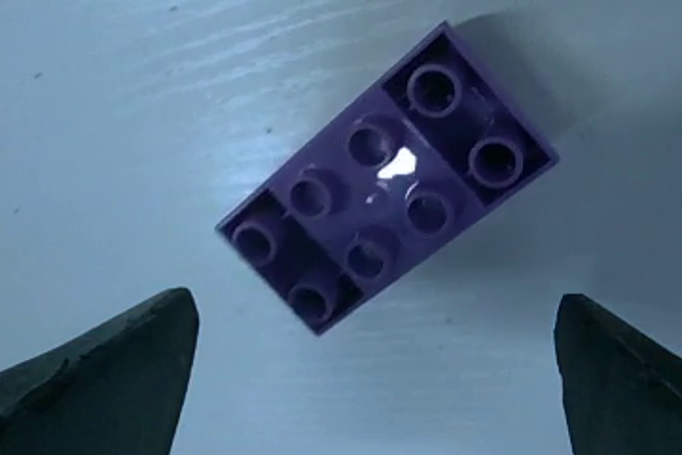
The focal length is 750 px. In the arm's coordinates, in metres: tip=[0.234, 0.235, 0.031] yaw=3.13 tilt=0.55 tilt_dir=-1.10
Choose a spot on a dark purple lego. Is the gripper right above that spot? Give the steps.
Dark purple lego: at (385, 173)
Going straight down, the gripper lands at: (372, 312)
Offset right in the picture ≈ 0.003 m
Offset up in the picture ≈ 0.029 m
Picture right, in the arm's axes = (cos(yaw), sin(yaw)) = (cos(3.13), sin(3.13)) = (-1.000, 0.012)
Picture up, in the arm's axes = (-sin(yaw), cos(yaw)) = (-0.012, -1.000)
Move = offset right × picture right + offset up × picture up = 0.003 × (-1.000, 0.012) + 0.029 × (-0.012, -1.000) = (-0.003, -0.029) m
New position = tip + move = (0.234, 0.235) + (-0.003, -0.029) = (0.231, 0.206) m
Distance to move = √((-0.003)² + (-0.029)²) = 0.029 m
Lined up (within 0.02 m)? 0.029 ≥ 0.02, so no
